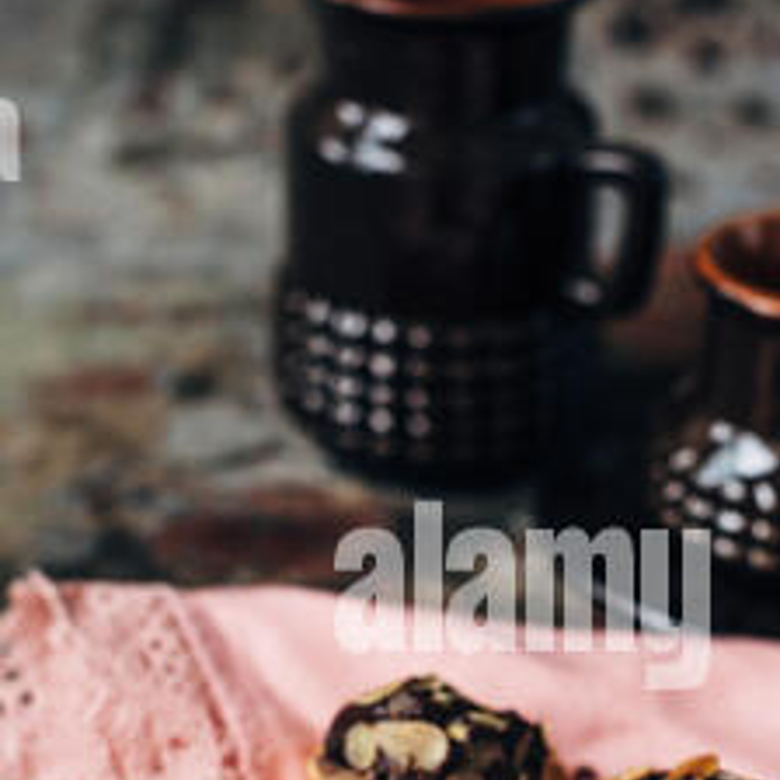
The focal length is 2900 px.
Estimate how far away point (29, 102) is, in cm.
104.3
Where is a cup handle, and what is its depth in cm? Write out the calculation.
Location: (635, 228)
Edge pixels: (607, 315), (628, 144)
Apparent span = sqrt((628 - 607)^2 + (315 - 144)^2) = 172 px
Physical span: about 4.8 cm
Depth = focal length * physical span / apparent span = 2900 * 4.8 / 172 = 80.9 cm
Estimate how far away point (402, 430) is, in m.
0.829
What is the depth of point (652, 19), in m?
1.079
